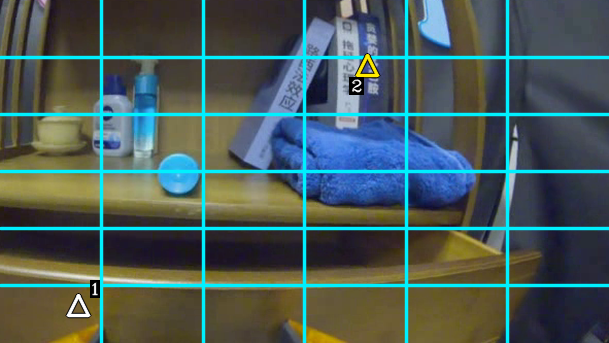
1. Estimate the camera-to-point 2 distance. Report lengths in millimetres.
450
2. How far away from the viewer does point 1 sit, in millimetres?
108
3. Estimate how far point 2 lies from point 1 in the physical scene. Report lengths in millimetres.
456
